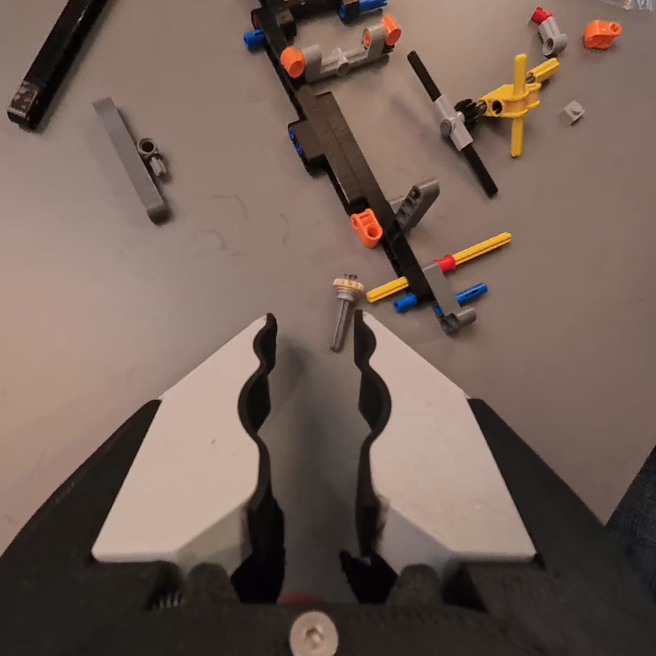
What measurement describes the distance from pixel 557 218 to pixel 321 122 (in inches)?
4.66

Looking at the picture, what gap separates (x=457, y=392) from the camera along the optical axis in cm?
9.5

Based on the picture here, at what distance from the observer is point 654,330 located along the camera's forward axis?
0.191 m

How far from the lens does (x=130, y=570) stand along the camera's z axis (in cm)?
5.6

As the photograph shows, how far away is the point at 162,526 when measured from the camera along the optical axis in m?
0.063

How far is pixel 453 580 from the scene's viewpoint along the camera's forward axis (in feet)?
0.198

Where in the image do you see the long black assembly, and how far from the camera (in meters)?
(334, 141), 0.180 meters

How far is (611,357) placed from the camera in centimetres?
18.5

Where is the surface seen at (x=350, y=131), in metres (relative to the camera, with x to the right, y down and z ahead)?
(0.009, -0.084, 0.183)

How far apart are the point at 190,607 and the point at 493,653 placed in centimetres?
3.8

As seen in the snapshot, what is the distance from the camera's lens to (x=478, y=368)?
17.5 centimetres

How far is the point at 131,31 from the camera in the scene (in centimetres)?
18.7

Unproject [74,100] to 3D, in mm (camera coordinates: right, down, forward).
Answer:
(-108, -95, 175)
